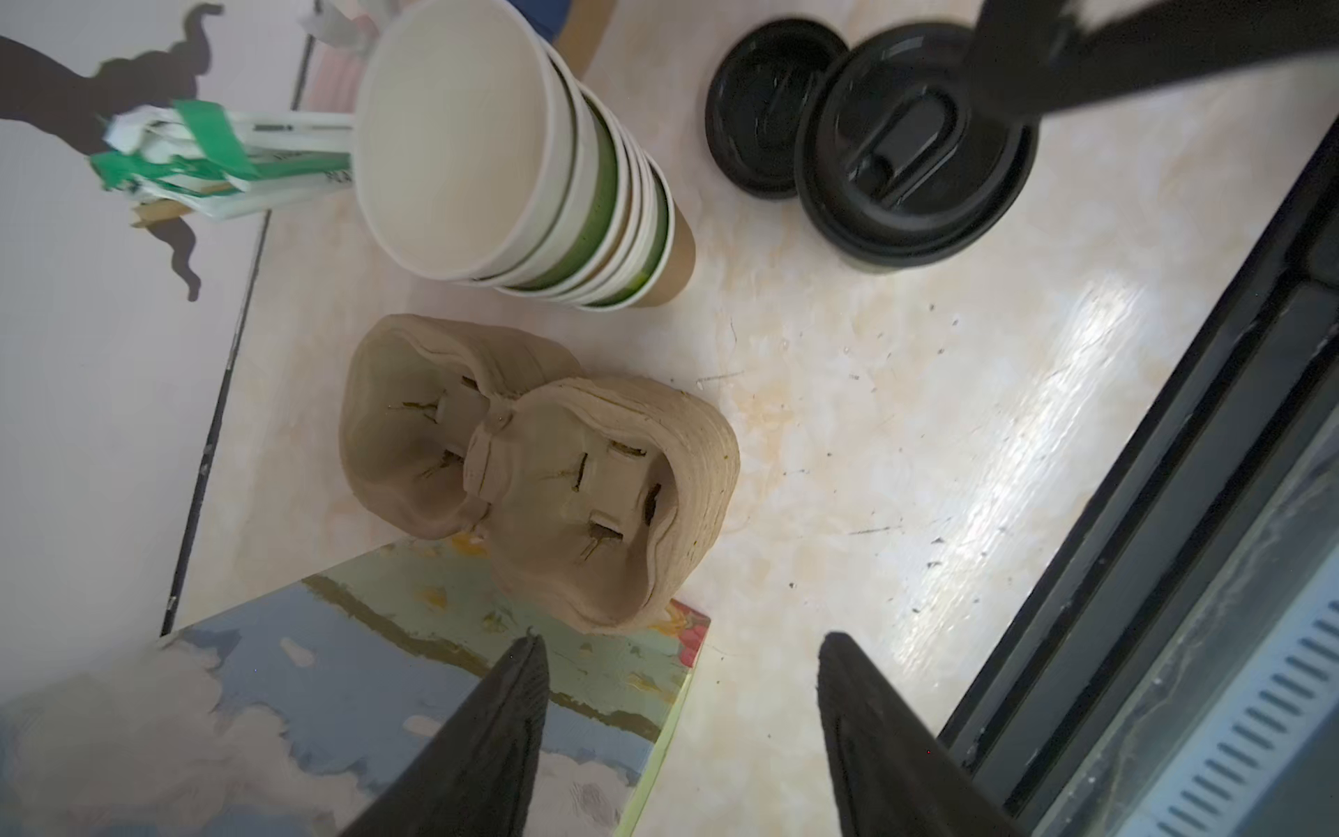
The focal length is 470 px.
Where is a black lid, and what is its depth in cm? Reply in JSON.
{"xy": [913, 169], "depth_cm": 17.8}
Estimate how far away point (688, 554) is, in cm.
22.2
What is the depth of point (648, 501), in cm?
25.5
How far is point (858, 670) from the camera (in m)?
0.081
